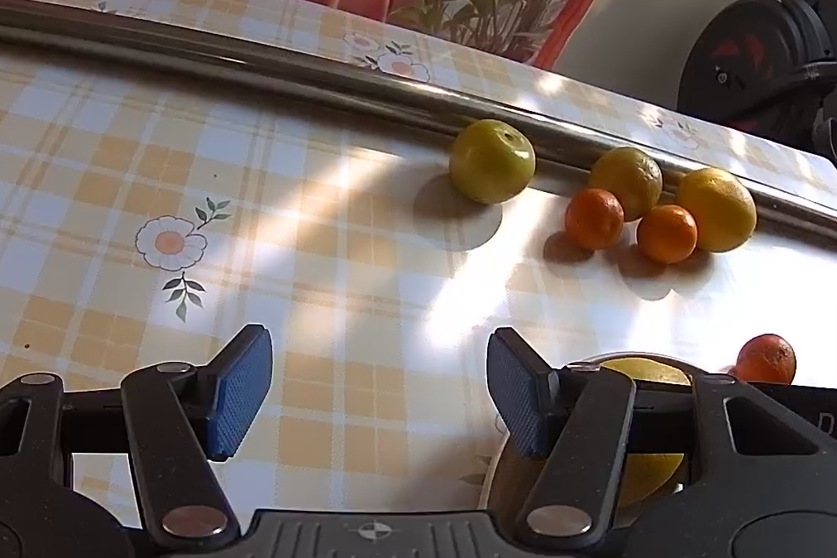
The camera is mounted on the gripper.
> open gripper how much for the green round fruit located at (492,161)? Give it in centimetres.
4.7cm
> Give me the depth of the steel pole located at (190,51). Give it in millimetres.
331mm
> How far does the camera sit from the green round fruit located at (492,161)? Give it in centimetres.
31.8cm
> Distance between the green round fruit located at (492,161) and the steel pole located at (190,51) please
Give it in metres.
0.176m
